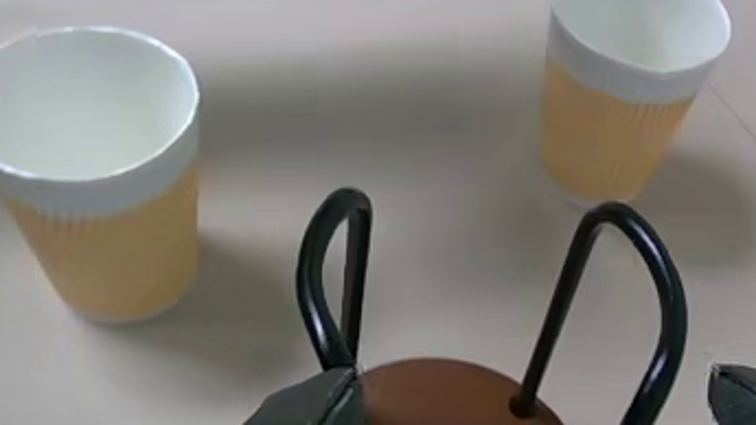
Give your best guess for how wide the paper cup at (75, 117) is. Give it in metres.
0.066
